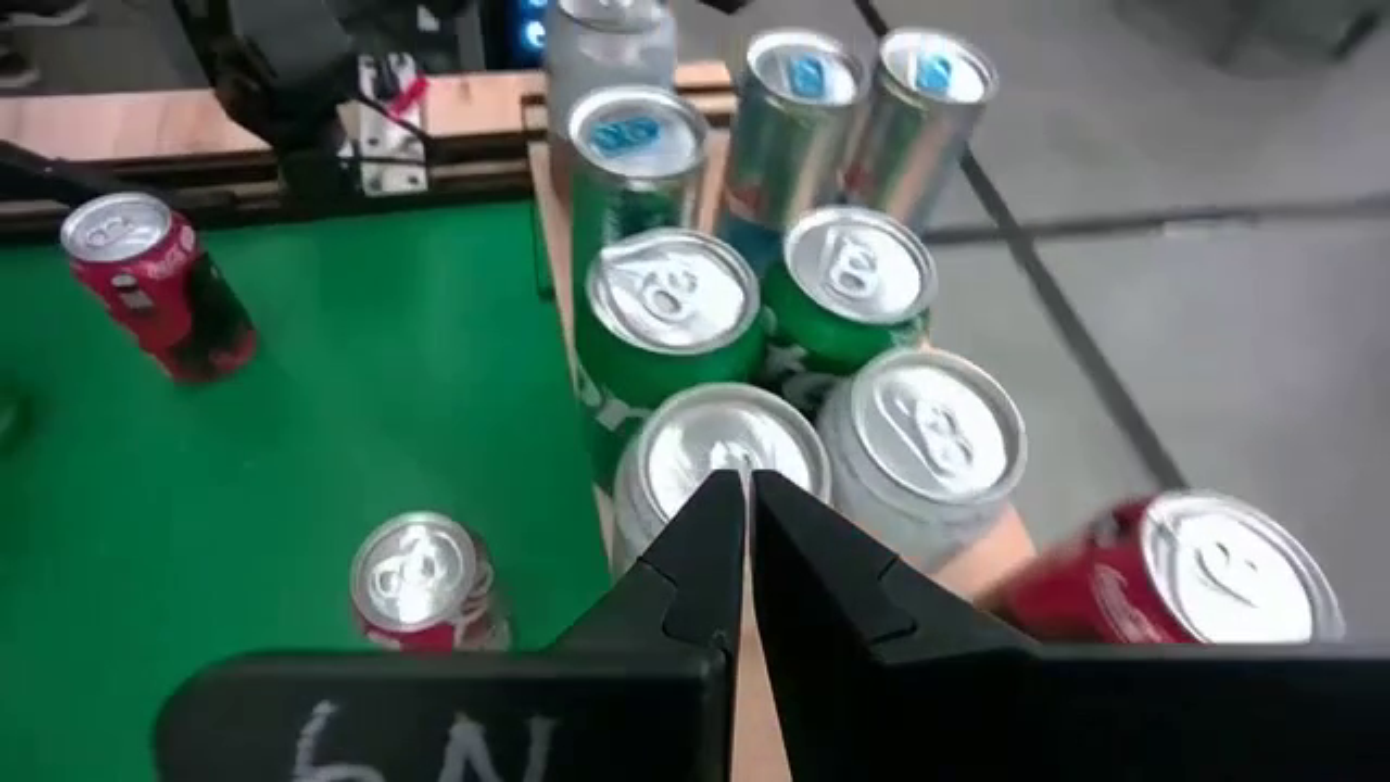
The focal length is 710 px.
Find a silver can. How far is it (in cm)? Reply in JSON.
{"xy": [919, 426], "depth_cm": 21.6}
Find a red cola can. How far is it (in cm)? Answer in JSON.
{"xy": [137, 259], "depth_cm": 39.4}
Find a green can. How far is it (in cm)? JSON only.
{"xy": [667, 333], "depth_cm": 22.4}
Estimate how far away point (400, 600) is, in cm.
31.0
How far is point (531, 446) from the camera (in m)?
0.49
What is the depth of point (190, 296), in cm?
42.6
